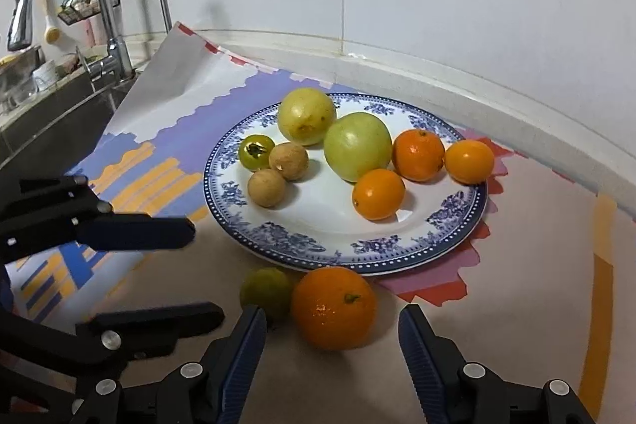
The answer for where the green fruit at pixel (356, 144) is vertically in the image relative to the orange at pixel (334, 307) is up.
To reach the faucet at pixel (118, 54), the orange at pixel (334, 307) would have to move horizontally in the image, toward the left.
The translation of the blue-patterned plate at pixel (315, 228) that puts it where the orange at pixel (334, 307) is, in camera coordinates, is 1 centimetre to the right, 3 centimetres down and 7 centimetres back.
